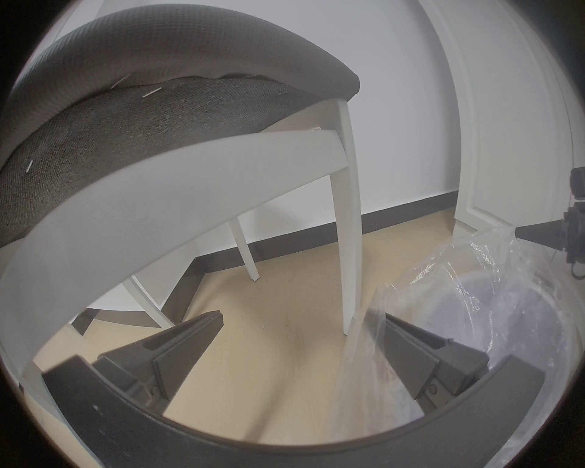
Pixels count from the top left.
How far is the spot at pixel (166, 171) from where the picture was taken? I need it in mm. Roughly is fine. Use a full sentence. Seen from the camera, the spot at pixel (166, 171) lies at a depth of 45 mm.
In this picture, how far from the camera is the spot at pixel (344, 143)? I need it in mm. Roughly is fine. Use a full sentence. From the lens, the spot at pixel (344, 143) is about 136 mm away.
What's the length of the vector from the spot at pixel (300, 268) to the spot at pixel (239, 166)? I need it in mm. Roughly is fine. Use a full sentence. Between the spot at pixel (300, 268) and the spot at pixel (239, 166), the distance is 517 mm.
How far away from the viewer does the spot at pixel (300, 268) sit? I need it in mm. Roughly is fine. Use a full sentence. The camera is separated from the spot at pixel (300, 268) by 558 mm.
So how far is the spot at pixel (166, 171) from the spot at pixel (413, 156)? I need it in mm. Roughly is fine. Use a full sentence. The direct distance between the spot at pixel (166, 171) and the spot at pixel (413, 156) works out to 797 mm.
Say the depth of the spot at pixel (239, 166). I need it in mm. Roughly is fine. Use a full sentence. In camera coordinates, the spot at pixel (239, 166) has a depth of 67 mm.
